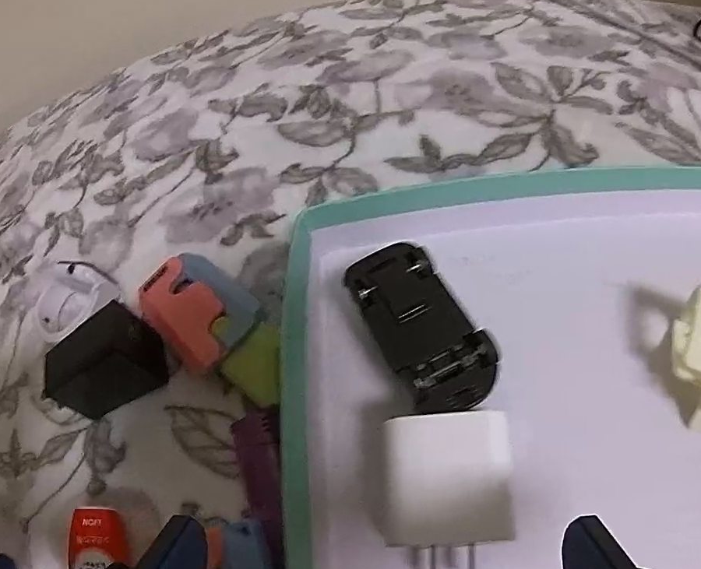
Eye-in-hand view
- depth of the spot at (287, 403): 0.16 m
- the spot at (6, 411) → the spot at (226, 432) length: 0.17 m
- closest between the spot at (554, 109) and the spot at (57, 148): the spot at (554, 109)
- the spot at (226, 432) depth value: 0.19 m
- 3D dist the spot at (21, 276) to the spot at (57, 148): 0.18 m
